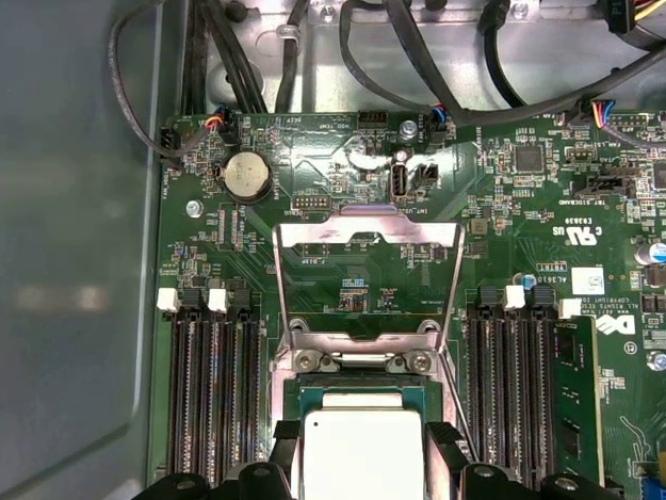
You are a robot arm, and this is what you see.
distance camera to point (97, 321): 15 cm
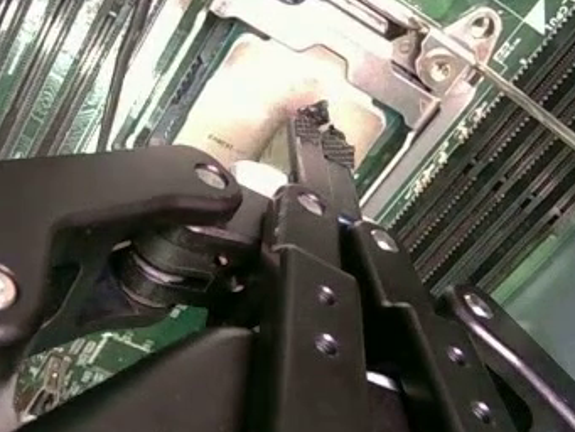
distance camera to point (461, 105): 17 cm
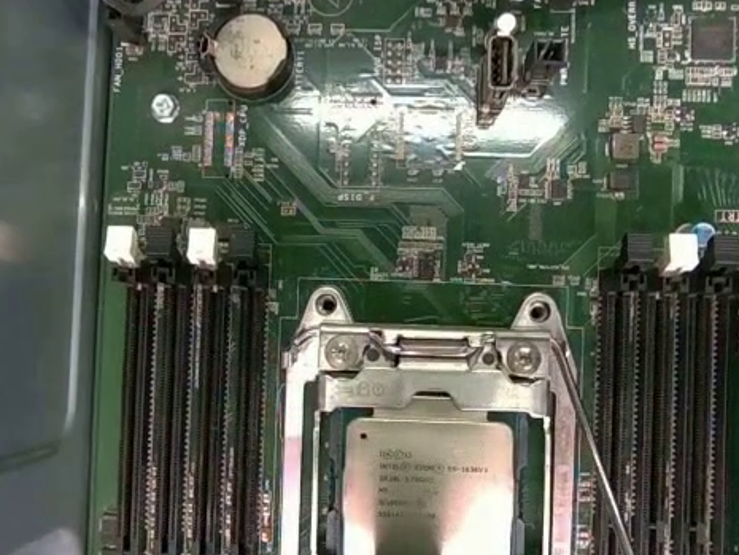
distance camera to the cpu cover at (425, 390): 16 cm
